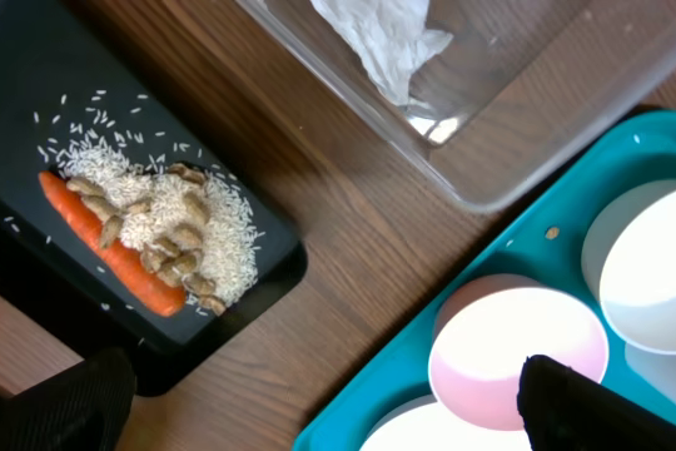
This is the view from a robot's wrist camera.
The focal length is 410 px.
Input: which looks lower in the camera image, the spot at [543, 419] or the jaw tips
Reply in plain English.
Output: In the camera image, the spot at [543, 419] appears lower than the jaw tips.
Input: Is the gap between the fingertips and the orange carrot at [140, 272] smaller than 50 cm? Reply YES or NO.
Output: YES
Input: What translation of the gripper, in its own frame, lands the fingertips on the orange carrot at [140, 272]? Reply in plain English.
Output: In the end effector's own frame, reaching the orange carrot at [140, 272] takes a move of 13 cm left, 8 cm down and 17 cm forward.
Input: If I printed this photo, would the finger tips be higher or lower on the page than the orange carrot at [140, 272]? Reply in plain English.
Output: In the photo, the finger tips appear lower than the orange carrot at [140, 272].
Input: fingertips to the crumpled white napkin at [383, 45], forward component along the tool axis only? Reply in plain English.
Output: Something like 17 cm.
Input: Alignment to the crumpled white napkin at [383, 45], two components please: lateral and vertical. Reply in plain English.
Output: Move 3 cm right and 6 cm up to align with the crumpled white napkin at [383, 45].
